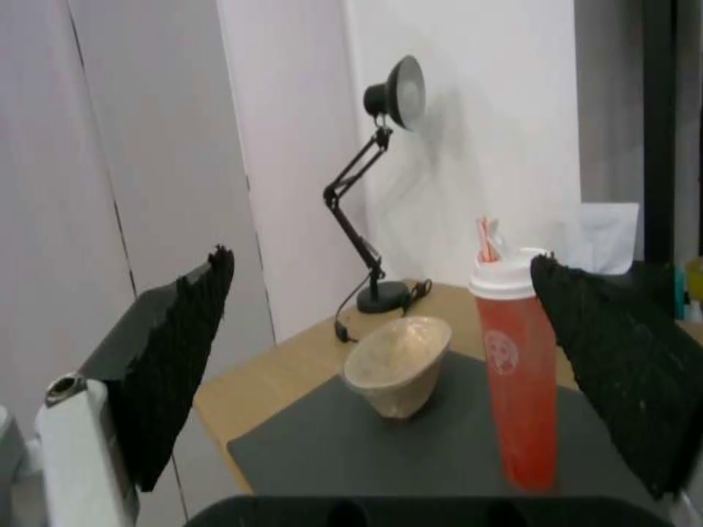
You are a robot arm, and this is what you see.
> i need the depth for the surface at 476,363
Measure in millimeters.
It's 617mm away.
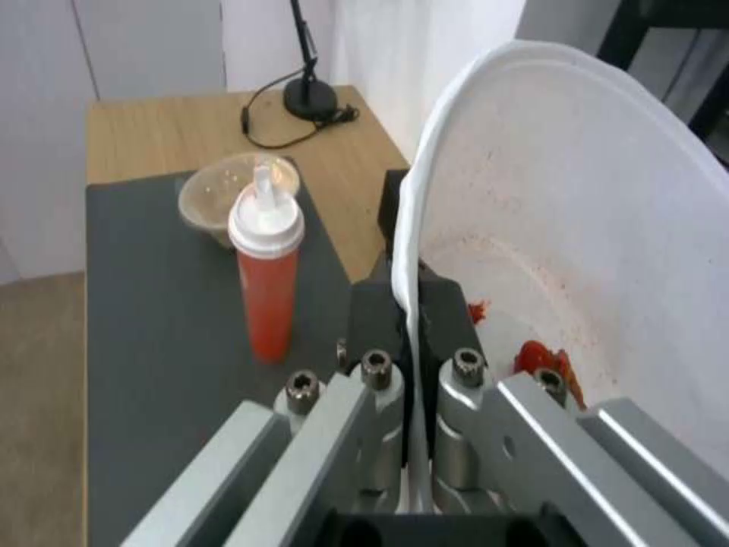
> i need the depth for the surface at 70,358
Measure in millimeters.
It's 1297mm away.
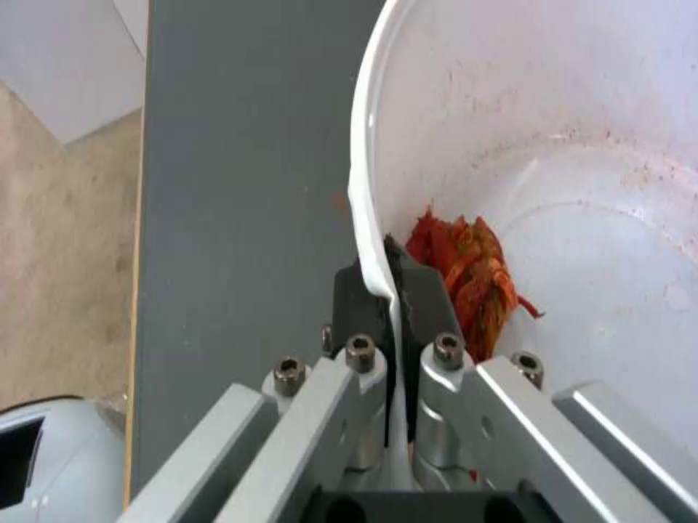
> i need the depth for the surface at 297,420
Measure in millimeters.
It's 69mm away.
